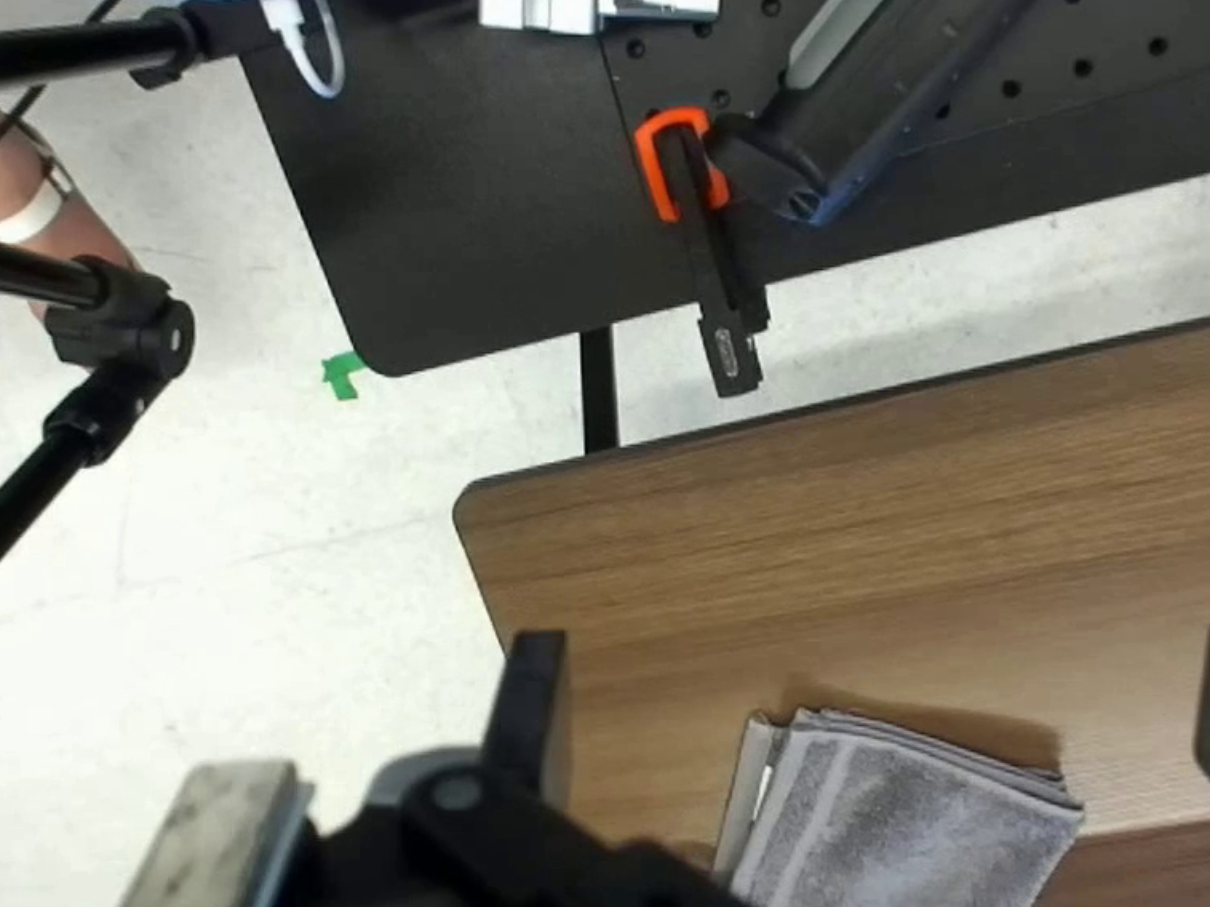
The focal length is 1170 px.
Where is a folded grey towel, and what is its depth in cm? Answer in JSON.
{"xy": [905, 829], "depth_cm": 66.7}
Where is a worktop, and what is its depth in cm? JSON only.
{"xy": [1110, 527], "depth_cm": 58.8}
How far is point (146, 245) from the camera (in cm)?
129.1
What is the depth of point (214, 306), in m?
1.32
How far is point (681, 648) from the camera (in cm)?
64.3
